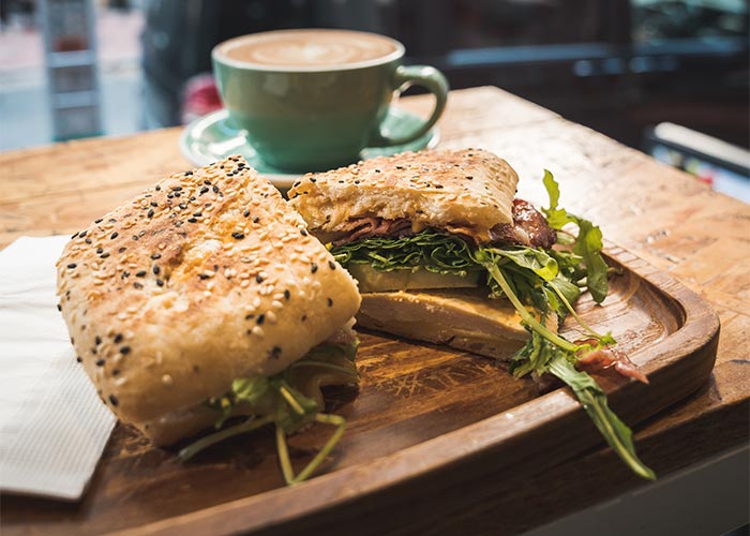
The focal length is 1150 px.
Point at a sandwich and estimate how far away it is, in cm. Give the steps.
Location: (471, 265)
Endpoints: (308, 175), (645, 381)
Apparent size = √((645 - 308)² + (381 - 175)²) = 395 px
Physical size ≈ 16.4 cm
Depth = focal length × physical size / apparent size = 1150 × 16.4 / 395 = 47.7 cm
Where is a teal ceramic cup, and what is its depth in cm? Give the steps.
Location: (317, 94)
Endpoints: (219, 90), (446, 99)
Apparent size = √((446 - 219)² + (99 - 90)²) = 227 px
Physical size ≈ 11.6 cm
Depth = focal length × physical size / apparent size = 1150 × 11.6 / 227 = 58.8 cm
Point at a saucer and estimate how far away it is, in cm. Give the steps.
Location: (234, 142)
Endpoints: (180, 146), (437, 137)
Apparent size = √((437 - 180)² + (146 - 137)²) = 257 px
Physical size ≈ 14.0 cm
Depth = focal length × physical size / apparent size = 1150 × 14.0 / 257 = 62.6 cm
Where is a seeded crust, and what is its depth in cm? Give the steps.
Location: (196, 292)
Endpoints: (70, 332), (325, 249)
Apparent size = √((325 - 70)² + (332 - 249)²) = 268 px
Physical size ≈ 9.8 cm
Depth = focal length × physical size / apparent size = 1150 × 9.8 / 268 = 42.1 cm
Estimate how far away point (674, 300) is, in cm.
46.9
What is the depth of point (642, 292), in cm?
49.0
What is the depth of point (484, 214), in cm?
46.4
